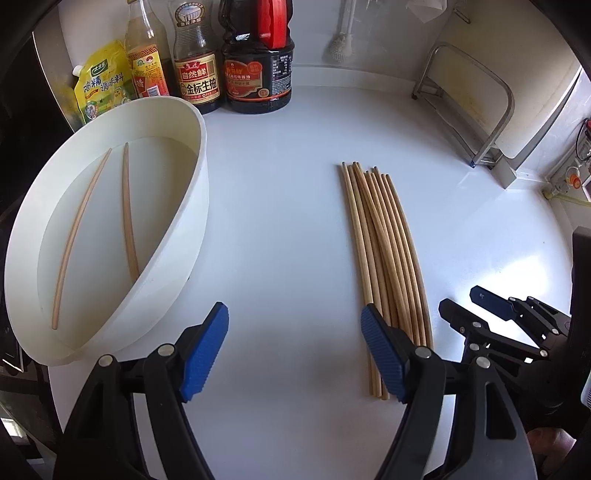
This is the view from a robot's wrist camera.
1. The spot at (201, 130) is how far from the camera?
The spot at (201, 130) sits 14.4 centimetres from the camera.
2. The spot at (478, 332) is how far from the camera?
The spot at (478, 332) sits 10.6 centimetres from the camera.
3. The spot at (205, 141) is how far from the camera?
The spot at (205, 141) sits 13.9 centimetres from the camera.
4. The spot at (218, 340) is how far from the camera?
The spot at (218, 340) sits 10.0 centimetres from the camera.
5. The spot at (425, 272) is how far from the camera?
The spot at (425, 272) sits 19.7 centimetres from the camera.
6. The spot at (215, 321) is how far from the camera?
The spot at (215, 321) sits 9.9 centimetres from the camera.
